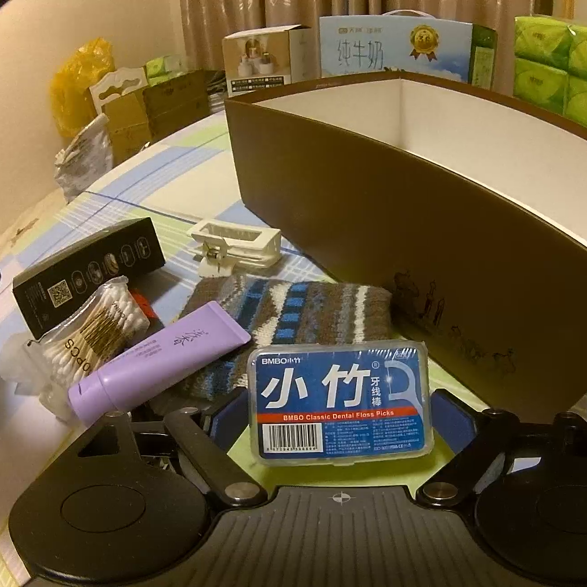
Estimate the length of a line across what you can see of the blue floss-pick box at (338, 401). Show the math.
Actual size: about 5.3 cm
Edge pixels: (336, 347), (342, 463)
Size in the image = sqrt((342 - 336)^2 + (463 - 347)^2) = 116 px
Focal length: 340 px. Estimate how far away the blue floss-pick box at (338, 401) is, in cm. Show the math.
Depth = focal length * actual size / size in the image = 340 * 5.3 / 116 = 15.5 cm
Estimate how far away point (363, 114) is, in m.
0.360
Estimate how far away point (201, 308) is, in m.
0.203
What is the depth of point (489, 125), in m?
0.308
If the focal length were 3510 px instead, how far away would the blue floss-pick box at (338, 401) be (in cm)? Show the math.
Depth = focal length * actual size / size in the image = 3510 * 5.3 / 116 = 160.4 cm
